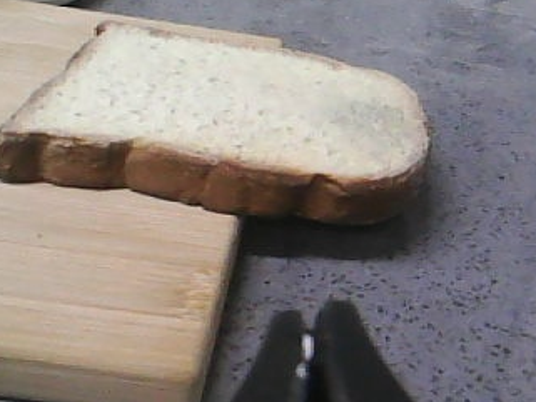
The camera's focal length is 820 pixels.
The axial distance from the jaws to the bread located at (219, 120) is 0.166 metres.
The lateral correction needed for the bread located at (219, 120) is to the left.
